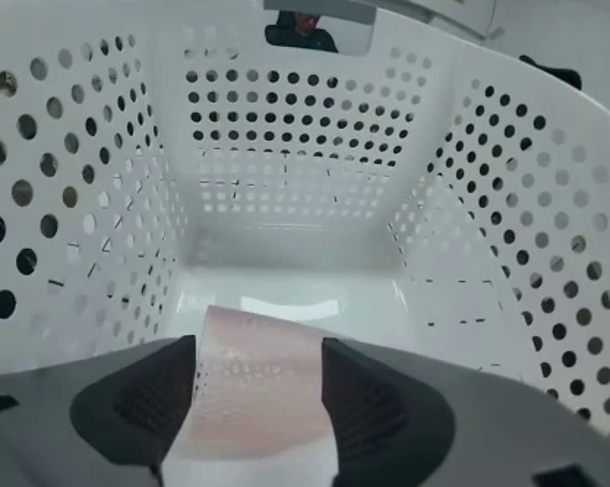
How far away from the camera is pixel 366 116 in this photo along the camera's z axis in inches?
6.93

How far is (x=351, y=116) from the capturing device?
0.175 meters

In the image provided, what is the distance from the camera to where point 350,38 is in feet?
5.550

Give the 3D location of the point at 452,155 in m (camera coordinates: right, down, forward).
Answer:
(0.130, -0.073, 0.172)

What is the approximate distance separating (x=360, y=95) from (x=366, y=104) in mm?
10

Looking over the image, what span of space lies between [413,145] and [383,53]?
8.9cm

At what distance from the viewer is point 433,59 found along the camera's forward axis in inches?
5.51

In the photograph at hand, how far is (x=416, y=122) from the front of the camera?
7.17 inches

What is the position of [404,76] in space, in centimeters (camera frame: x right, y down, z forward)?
(8.7, -13.3, 15.2)

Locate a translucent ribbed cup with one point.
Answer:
(256, 424)

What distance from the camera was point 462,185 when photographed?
16.7 cm

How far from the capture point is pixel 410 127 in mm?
187

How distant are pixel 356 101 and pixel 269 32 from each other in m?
2.110

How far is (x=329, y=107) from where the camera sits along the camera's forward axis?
0.550ft
